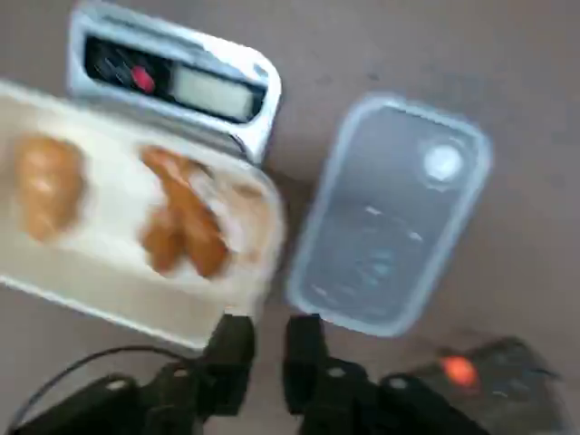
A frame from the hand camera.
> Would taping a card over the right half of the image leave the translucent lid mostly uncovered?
no
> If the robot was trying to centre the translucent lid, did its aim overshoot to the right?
no
